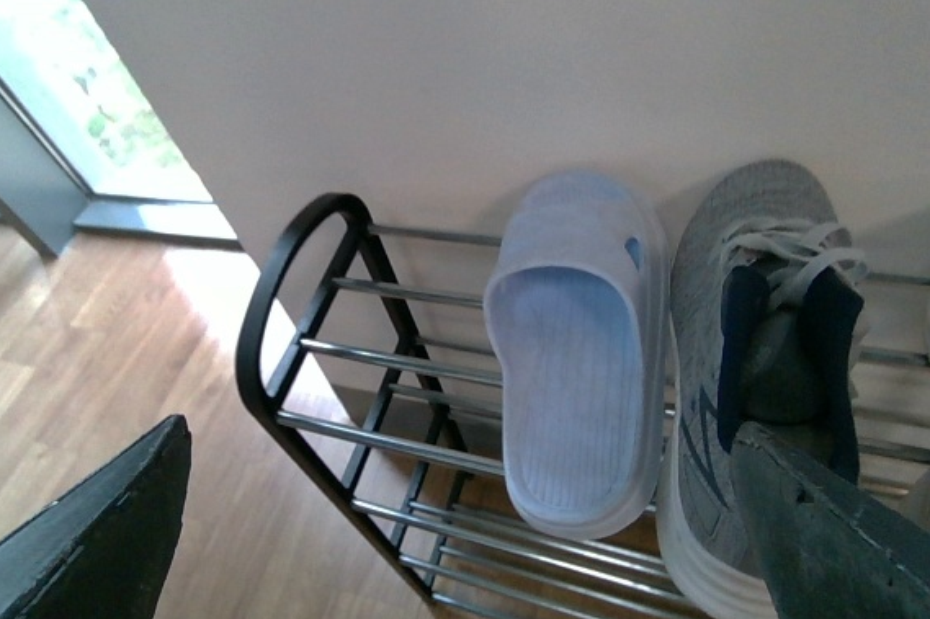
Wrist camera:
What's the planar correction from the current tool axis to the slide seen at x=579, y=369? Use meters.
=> 0.089 meters to the right / 0.156 meters down
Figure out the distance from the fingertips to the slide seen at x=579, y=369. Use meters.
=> 0.289 meters
